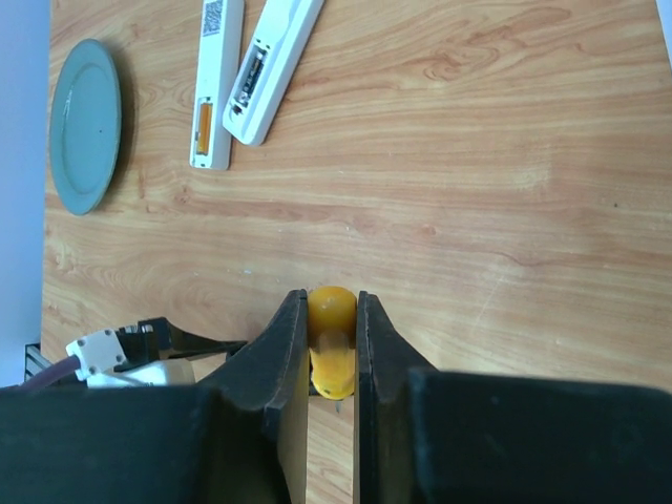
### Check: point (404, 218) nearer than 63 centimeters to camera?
Yes

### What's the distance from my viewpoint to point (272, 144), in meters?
About 0.367 meters from the camera.

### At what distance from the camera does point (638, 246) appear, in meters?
Somewhere near 0.208 meters.

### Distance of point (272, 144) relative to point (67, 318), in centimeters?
I get 48.9 centimeters.

